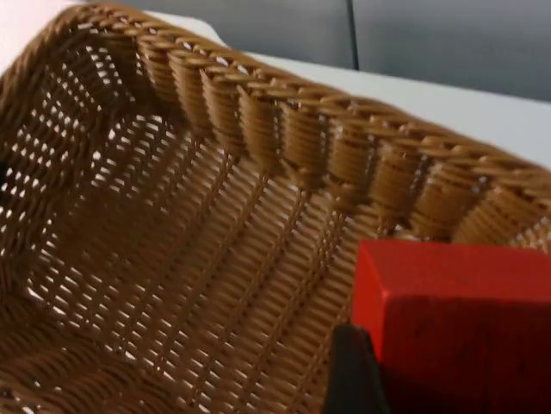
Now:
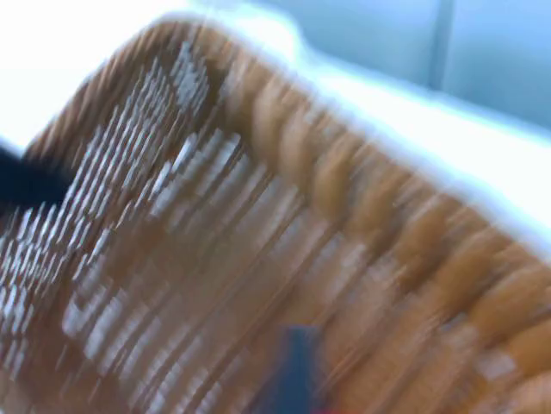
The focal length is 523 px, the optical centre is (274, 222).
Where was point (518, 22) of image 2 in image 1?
out of view
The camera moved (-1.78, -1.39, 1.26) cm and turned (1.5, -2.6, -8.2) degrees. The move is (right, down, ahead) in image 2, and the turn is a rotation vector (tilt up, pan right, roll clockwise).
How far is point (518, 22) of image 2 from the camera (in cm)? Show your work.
In image 1: out of view, so can't triangulate
Depth by eye ~ 46.3 cm
